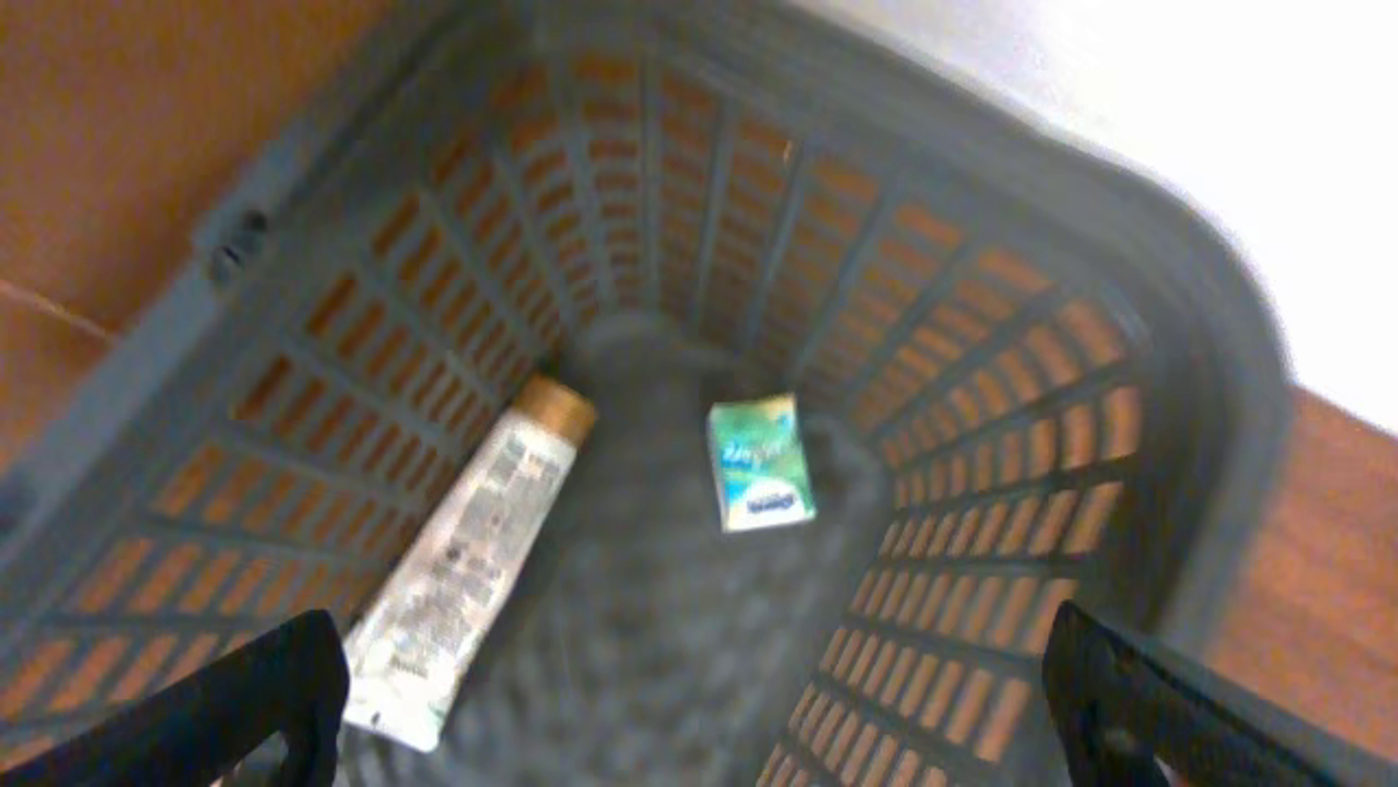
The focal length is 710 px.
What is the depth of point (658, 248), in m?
0.383
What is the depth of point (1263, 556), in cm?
47.1
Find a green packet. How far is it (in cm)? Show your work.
Location: (754, 436)
Opposite edges: (749, 402), (771, 525)
Apparent size = sqrt((771 - 749)**2 + (525 - 402)**2) = 125 px
Physical size ~ 7.4 cm
Distance = focal length * physical size / apparent size = 710 * 7.4 / 125 = 42.0 cm
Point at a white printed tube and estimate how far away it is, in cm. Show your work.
Location: (420, 632)
Opposite edges: (373, 732), (543, 379)
Apparent size = sqrt((543 - 373)**2 + (732 - 379)**2) = 392 px
Physical size ~ 21.3 cm
Distance = focal length * physical size / apparent size = 710 * 21.3 / 392 = 38.6 cm
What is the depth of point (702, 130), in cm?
27.6
